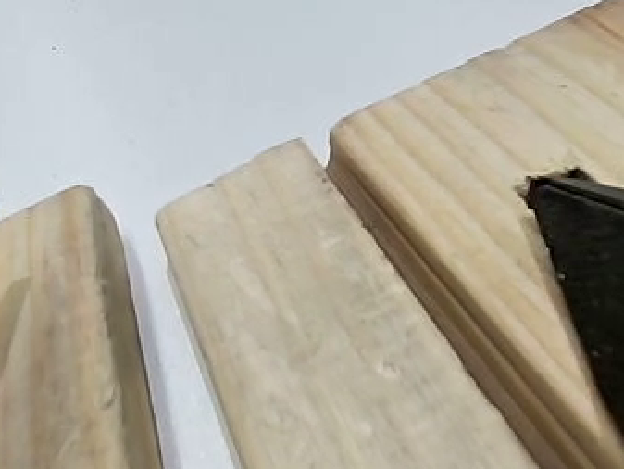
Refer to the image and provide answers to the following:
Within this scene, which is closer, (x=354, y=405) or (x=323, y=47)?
(x=354, y=405)

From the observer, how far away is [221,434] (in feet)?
0.360

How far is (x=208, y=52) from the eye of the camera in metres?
0.197

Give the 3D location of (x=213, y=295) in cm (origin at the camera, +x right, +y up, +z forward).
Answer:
(-1.8, -1.1, 10.4)

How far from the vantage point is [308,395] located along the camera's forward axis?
90mm

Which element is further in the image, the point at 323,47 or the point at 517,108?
the point at 323,47

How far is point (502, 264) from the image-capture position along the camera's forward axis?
0.318 ft

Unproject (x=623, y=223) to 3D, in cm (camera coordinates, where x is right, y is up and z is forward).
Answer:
(3.9, 0.2, 7.2)

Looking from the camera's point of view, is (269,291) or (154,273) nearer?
(269,291)

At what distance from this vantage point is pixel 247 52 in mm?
195

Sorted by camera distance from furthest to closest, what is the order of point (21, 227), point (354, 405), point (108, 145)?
point (108, 145) > point (21, 227) > point (354, 405)

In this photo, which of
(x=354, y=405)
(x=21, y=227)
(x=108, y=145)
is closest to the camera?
(x=354, y=405)

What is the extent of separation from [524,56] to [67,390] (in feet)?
0.383

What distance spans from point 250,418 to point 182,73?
13.7 centimetres

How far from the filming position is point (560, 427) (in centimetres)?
8.5

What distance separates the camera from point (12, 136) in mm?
178

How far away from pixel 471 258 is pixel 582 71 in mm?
57

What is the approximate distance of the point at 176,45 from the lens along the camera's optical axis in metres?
0.202

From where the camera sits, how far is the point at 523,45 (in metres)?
0.130

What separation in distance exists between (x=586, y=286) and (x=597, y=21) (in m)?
0.084

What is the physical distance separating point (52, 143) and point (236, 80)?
62mm

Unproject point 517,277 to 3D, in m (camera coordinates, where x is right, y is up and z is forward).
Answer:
(0.034, -0.007, 0.095)

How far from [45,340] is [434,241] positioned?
2.80 inches
